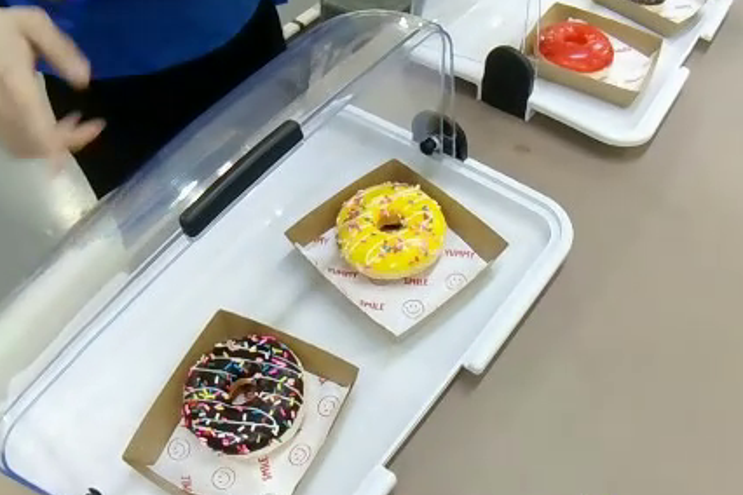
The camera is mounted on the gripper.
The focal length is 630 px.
Prompt: If the robot picked up the chocolate sprinkled donut located at (243, 396), which horizontal direction would it need to carry it to reach the yellow donut located at (389, 225)?
Response: Right.

Prompt: Hey, can you tell me if the yellow donut located at (389, 225) is wider than 20 cm?
Response: No.

Prompt: Down or up in the picture: which way must the chocolate sprinkled donut located at (243, 396) go to end up at the yellow donut located at (389, 225)?
Response: Up.

